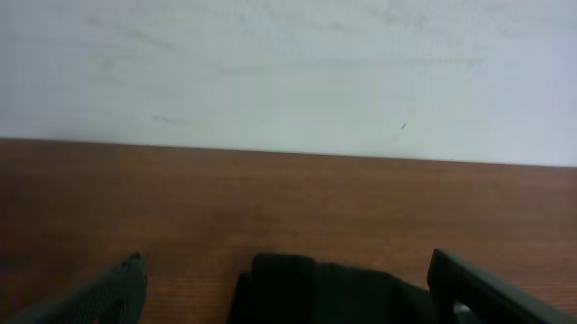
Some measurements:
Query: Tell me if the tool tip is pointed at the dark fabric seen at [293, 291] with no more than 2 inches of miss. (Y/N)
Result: N
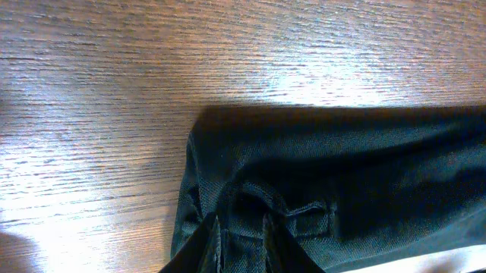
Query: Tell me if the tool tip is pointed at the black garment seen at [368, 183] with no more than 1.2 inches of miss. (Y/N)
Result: N
